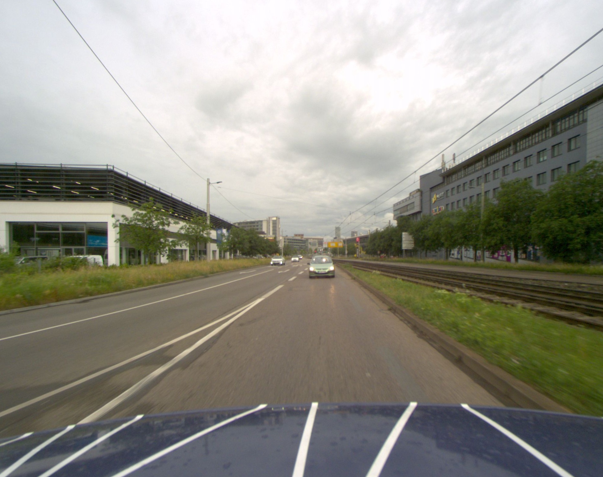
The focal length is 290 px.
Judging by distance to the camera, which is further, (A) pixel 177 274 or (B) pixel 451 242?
(B) pixel 451 242

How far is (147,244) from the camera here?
2229cm

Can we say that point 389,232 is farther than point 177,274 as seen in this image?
Yes

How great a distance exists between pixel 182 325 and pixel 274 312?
245 centimetres

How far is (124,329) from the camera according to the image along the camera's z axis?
739 cm

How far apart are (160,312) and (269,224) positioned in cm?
6933

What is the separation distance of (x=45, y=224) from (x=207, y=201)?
25011 mm

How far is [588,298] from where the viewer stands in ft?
32.5

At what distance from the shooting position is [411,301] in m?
7.24

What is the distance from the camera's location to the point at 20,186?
147 feet

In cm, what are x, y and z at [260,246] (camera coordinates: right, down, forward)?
(-851, 194, 6179)

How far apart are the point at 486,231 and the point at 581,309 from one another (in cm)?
3359

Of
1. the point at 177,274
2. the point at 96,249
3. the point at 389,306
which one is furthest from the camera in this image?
the point at 96,249

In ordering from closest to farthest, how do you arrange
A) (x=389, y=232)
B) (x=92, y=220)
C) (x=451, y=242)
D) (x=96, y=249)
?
(x=92, y=220) → (x=451, y=242) → (x=96, y=249) → (x=389, y=232)

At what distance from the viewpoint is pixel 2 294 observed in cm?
1060

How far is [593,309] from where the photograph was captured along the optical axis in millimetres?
7556

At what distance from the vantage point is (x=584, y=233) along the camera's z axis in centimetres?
2348

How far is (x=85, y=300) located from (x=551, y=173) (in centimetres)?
5651

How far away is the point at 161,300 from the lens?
40.4 ft

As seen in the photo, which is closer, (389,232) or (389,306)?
(389,306)

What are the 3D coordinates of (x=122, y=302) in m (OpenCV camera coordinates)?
(-7.34, 2.69, 12.28)

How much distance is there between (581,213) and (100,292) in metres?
35.2

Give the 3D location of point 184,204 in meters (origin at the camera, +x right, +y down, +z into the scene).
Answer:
(-23.64, -6.83, 61.62)
